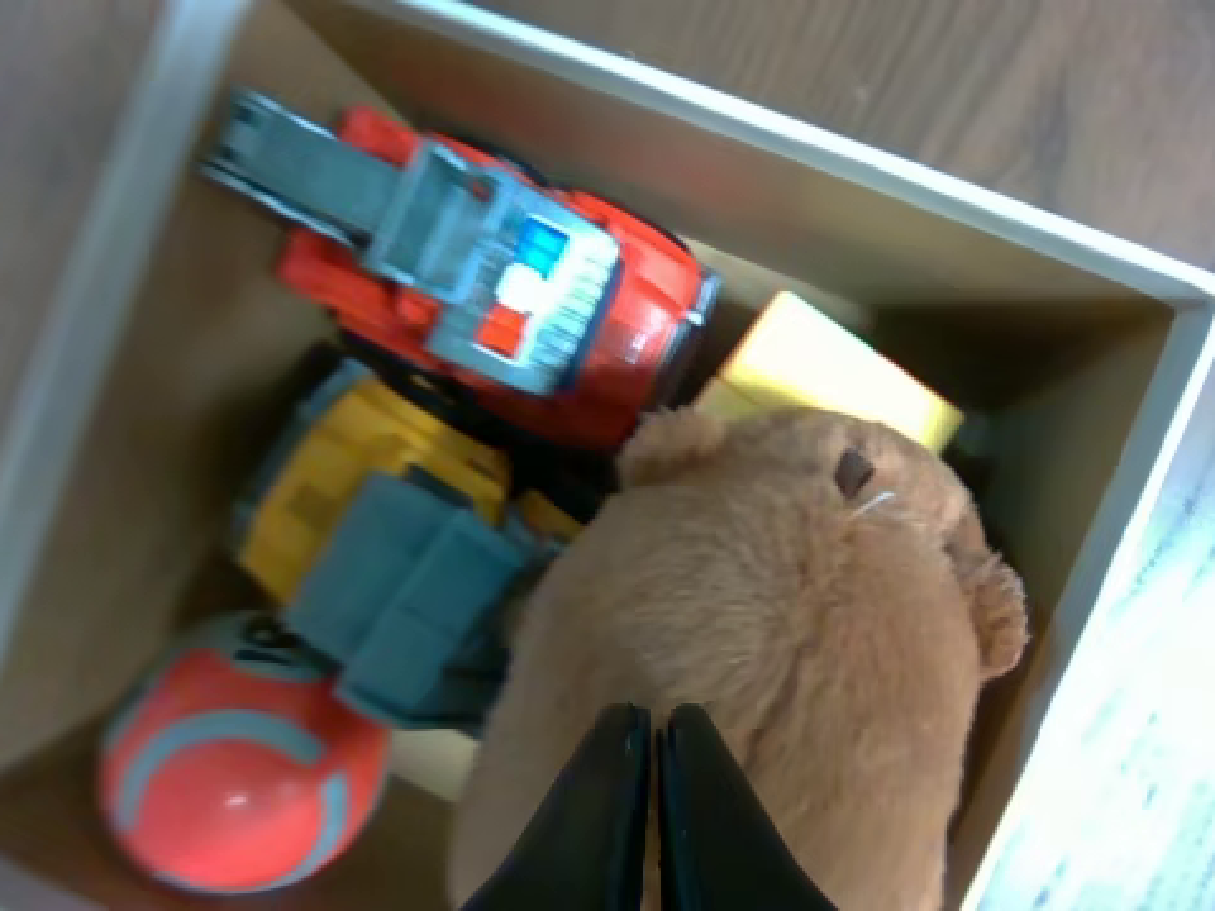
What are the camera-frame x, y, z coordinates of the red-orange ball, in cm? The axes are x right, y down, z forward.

(-8.2, 6.5, 16.7)

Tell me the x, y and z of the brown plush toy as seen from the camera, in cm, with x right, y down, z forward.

(2.0, 2.0, 10.9)

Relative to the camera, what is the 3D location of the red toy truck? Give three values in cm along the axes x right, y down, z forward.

(-2.8, -4.0, 16.3)

